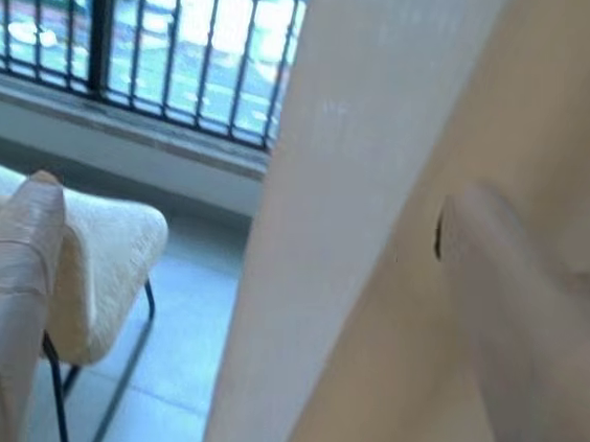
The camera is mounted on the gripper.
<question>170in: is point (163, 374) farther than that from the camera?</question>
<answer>No.</answer>
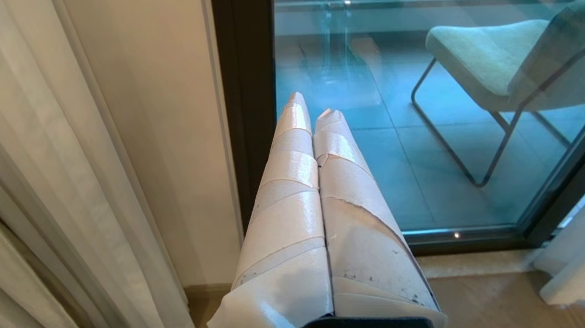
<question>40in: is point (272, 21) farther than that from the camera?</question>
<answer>No.</answer>
